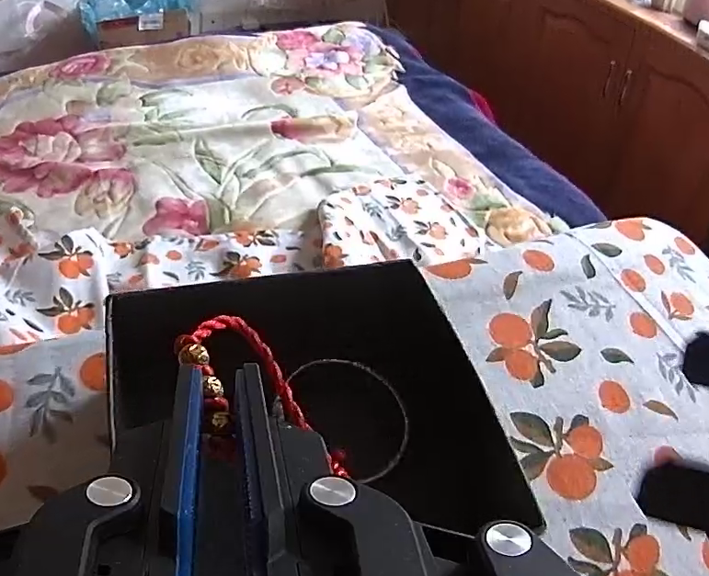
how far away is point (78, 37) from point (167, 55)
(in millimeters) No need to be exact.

~773 mm

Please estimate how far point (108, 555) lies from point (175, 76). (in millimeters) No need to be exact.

~1160 mm

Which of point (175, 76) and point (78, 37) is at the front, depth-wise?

Point (175, 76)

